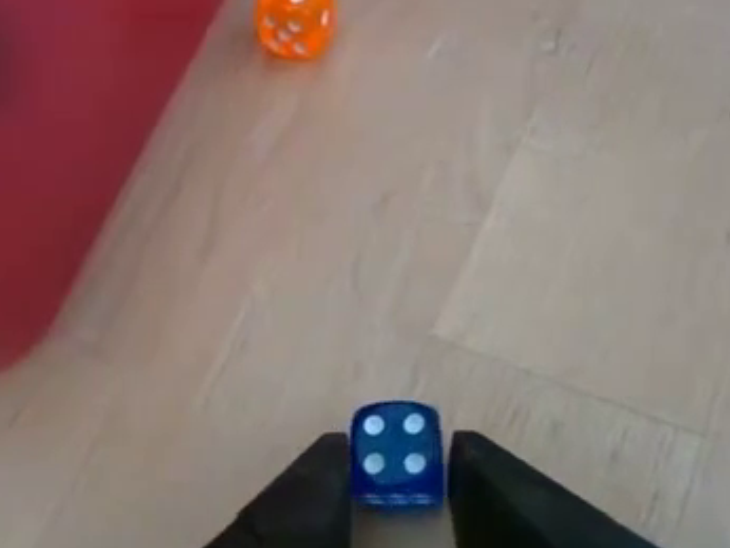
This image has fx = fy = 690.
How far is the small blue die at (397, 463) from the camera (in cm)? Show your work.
True span ≈ 1.7 cm
Endpoints: (397, 401), (397, 509)
Span in pixels = 509 - 401 = 108 px
Distance from the camera = focal length * true span / span in pixels = 690 * 1.7 / 108 = 10.9 cm
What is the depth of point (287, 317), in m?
0.132
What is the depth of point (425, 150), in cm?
14.1
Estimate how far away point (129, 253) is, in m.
0.140
